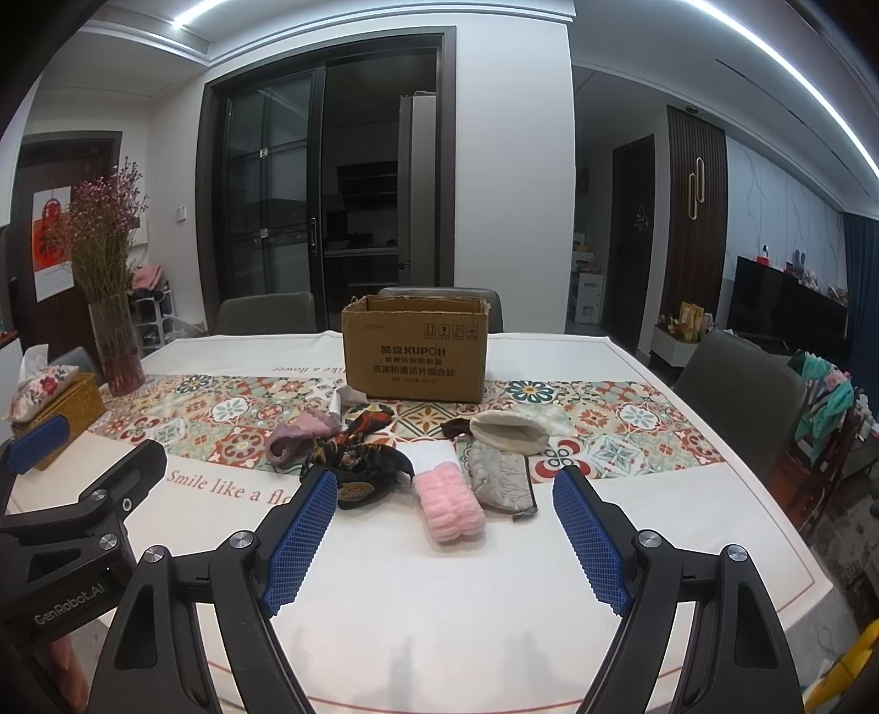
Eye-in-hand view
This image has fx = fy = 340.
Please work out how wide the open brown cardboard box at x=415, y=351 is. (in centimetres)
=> 23.3 centimetres
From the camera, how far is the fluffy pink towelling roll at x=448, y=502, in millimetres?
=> 312 millimetres
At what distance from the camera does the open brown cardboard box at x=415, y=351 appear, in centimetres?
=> 53.4 centimetres
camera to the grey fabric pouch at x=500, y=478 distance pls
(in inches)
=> 15.0 inches
